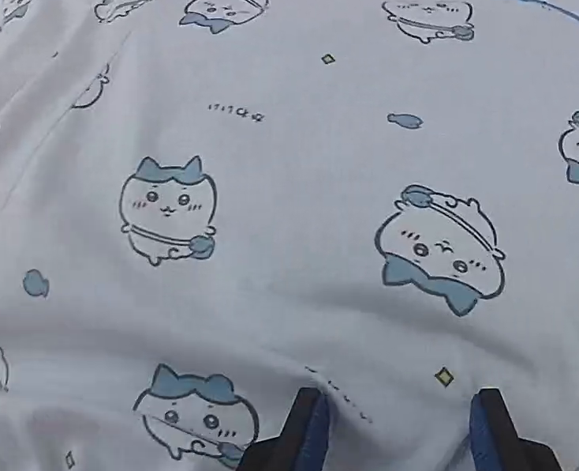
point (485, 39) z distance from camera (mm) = 186
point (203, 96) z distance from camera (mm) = 188
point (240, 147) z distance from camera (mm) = 175
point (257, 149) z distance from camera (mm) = 173
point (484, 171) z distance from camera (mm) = 158
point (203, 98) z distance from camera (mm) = 187
